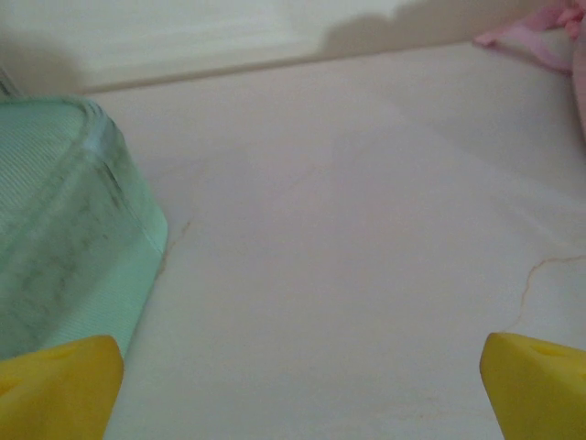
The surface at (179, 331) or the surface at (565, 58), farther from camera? That's the surface at (565, 58).
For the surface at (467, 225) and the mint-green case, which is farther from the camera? It's the surface at (467, 225).
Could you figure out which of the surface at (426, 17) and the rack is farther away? I can't answer that: there isn't a rack in the photo.
